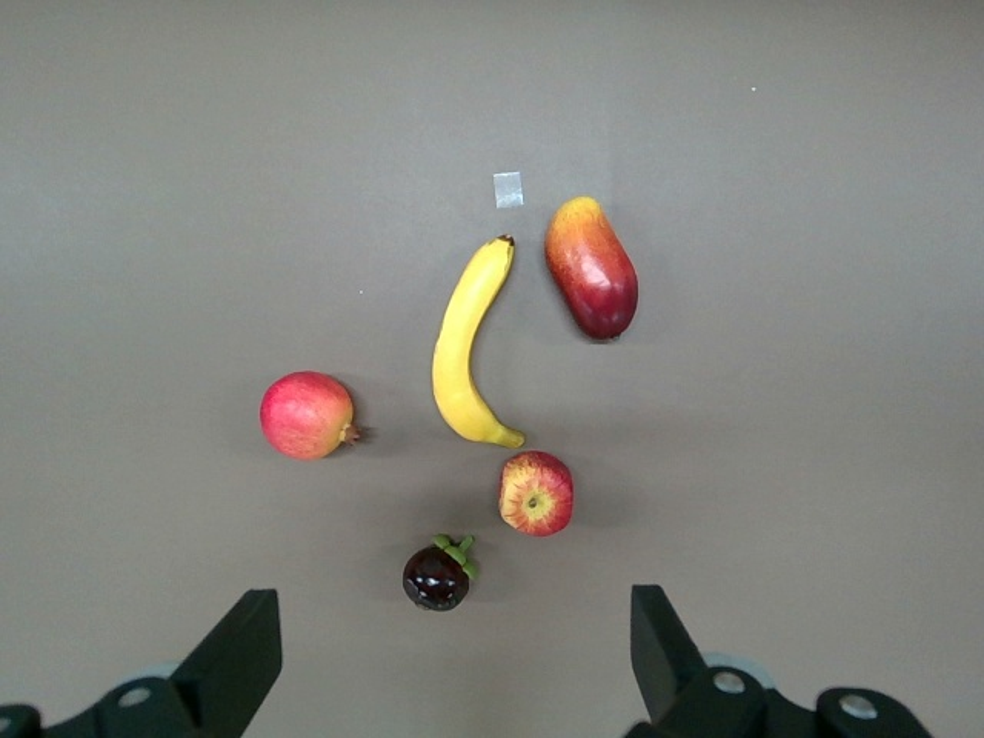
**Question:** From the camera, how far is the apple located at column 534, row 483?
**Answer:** 51.0 cm

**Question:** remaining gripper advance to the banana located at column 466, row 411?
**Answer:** 36.4 cm

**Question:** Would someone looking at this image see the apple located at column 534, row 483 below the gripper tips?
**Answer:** no

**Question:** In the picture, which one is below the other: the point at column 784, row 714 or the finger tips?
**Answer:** the point at column 784, row 714

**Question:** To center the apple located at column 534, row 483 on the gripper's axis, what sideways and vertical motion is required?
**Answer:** 4.2 cm to the right and 6.0 cm down

